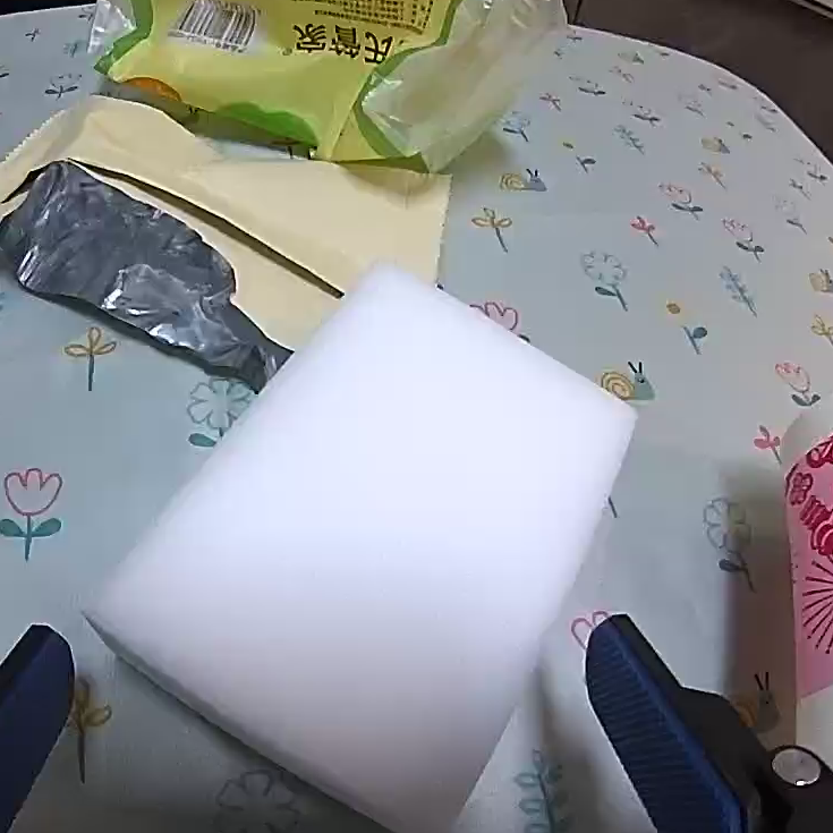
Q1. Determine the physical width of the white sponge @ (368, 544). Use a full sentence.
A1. From the image, the width of the white sponge @ (368, 544) is estimated at 6.6 cm.

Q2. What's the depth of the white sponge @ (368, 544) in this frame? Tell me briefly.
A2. The depth at the white sponge @ (368, 544) is 11.5 cm.

